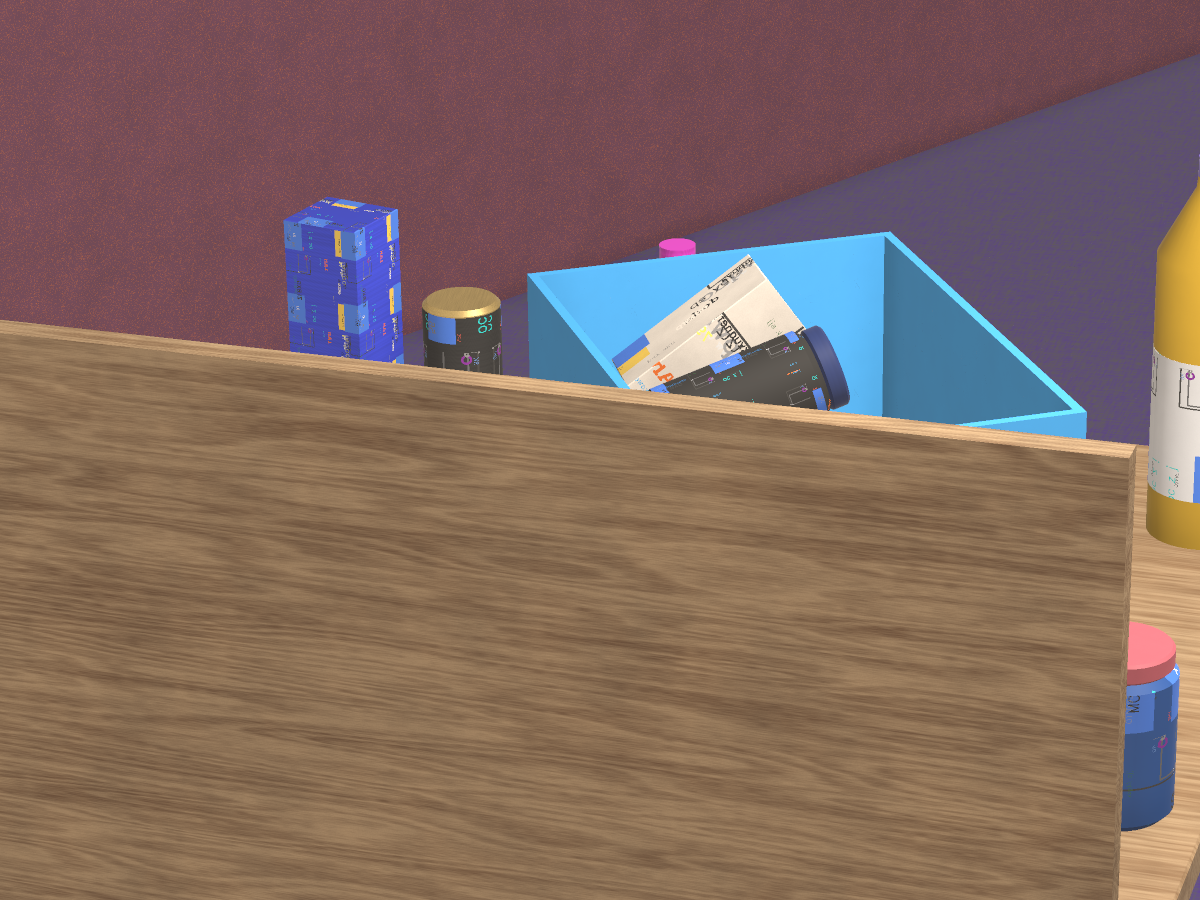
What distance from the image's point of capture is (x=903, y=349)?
10.022 feet

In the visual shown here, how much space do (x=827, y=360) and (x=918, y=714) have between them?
0.643 metres

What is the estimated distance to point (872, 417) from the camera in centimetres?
216.8

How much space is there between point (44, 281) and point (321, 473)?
330.5cm

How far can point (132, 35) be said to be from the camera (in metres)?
5.505

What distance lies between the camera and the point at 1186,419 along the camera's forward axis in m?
2.992

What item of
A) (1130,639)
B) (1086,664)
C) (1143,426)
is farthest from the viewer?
(1143,426)

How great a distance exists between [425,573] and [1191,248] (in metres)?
0.897

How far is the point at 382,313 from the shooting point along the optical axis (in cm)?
322.0

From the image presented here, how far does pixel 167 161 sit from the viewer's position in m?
5.614

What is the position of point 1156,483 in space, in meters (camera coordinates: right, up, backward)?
(0.438, -0.026, -3.035)

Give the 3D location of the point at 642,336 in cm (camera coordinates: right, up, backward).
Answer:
(3.2, 8.6, -292.7)

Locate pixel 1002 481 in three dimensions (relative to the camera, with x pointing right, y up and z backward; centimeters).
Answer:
(22.3, -1.7, -213.7)

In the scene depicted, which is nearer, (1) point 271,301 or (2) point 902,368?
(2) point 902,368

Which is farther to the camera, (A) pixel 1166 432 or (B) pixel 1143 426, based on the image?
(B) pixel 1143 426

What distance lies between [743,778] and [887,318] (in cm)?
88.4

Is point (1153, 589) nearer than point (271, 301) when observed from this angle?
Yes

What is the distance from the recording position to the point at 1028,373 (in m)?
2.798

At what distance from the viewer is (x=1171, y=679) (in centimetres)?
257.9

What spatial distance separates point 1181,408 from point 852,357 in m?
0.273

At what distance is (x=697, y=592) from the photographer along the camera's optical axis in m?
2.226

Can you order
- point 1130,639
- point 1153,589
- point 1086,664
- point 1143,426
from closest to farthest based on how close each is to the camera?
1. point 1086,664
2. point 1130,639
3. point 1153,589
4. point 1143,426

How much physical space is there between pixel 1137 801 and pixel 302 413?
0.679m
